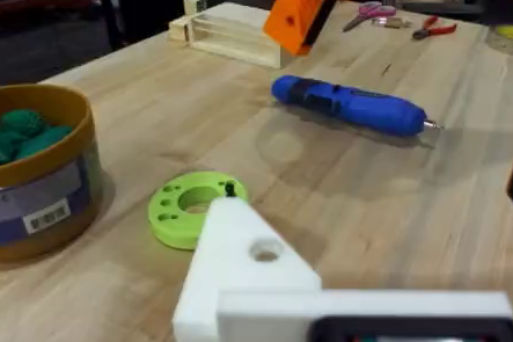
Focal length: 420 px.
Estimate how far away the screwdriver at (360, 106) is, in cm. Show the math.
Actual span ~ 22.1 cm
Edges: (274, 82), (436, 128)
Span in pixels = sqrt((436 - 274)**2 + (128 - 82)**2) = 168 px
Depth = focal length * actual span / span in pixels = 420 * 22.1 / 168 = 55.2 cm
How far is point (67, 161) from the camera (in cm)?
32.3
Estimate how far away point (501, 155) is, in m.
0.50
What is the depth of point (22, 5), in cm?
125.6
